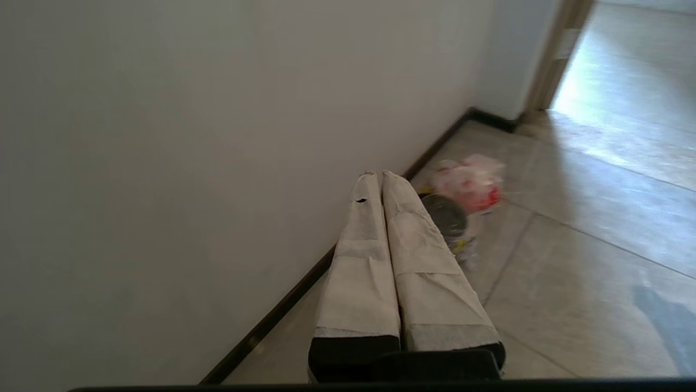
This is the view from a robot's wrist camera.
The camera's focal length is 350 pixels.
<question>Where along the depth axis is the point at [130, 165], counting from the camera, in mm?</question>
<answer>About 407 mm.</answer>
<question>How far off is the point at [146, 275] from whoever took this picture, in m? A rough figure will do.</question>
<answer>About 0.48 m.</answer>
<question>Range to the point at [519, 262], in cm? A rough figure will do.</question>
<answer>About 90 cm.</answer>
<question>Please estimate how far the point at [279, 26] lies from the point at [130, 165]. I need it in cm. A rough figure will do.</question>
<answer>About 26 cm.</answer>
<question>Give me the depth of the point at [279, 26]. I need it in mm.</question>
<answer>About 478 mm.</answer>
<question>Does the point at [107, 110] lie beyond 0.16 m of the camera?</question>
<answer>Yep.</answer>
